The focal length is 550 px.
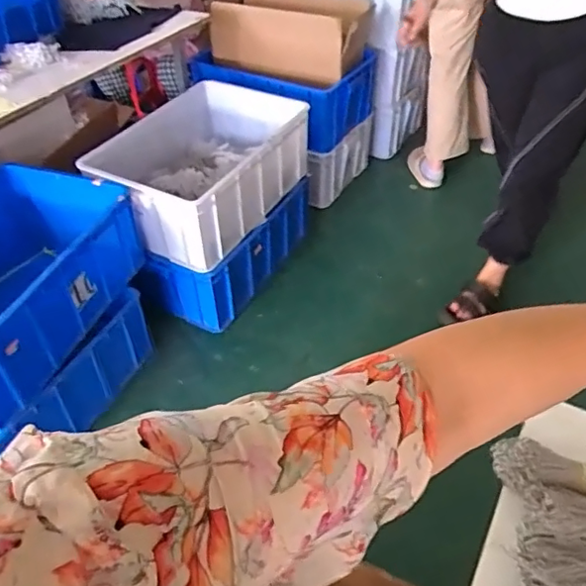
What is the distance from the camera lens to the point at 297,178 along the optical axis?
1.759 meters

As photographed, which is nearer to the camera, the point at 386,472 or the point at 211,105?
the point at 386,472

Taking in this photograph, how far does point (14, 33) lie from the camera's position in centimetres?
167.9

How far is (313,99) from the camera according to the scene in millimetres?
1741

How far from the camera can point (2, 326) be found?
115.9cm

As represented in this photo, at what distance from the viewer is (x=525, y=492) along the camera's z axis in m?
0.516

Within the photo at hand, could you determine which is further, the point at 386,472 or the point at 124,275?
the point at 124,275

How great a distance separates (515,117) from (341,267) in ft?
2.390

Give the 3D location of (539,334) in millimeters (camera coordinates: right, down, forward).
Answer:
(164, 27, 369)

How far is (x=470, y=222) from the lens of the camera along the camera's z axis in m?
1.725

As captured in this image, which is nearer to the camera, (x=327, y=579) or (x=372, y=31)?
(x=327, y=579)

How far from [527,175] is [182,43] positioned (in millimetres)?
1324

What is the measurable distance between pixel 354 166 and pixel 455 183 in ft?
1.317

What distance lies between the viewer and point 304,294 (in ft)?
6.275

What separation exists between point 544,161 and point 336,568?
1.390 metres

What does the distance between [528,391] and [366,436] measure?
133mm

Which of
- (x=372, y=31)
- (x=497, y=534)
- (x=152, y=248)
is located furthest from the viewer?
(x=372, y=31)

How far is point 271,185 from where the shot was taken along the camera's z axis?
163.5 centimetres

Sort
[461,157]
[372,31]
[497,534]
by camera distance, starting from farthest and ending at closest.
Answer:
[461,157], [372,31], [497,534]

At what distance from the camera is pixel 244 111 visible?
1.753m

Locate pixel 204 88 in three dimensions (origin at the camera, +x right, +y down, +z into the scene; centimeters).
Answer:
(-28.5, -65.9, 174.6)

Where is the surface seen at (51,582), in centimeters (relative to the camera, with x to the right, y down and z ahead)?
(-8.1, 9.7, 19.4)

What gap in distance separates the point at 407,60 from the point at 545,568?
2.052 meters
